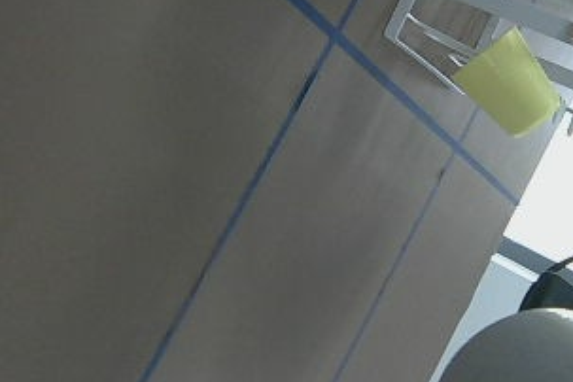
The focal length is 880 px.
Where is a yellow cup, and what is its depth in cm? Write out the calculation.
Pixel: (505, 80)
Edges: (482, 51), (538, 125)
Apparent span = sqrt((538 - 482)**2 + (125 - 51)**2) = 93 px
Real span ~ 8.2 cm
Depth = focal length * real span / apparent span = 880 * 8.2 / 93 = 77.6 cm
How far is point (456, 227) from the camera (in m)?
1.23
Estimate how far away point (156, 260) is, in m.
0.66
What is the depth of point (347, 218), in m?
0.91
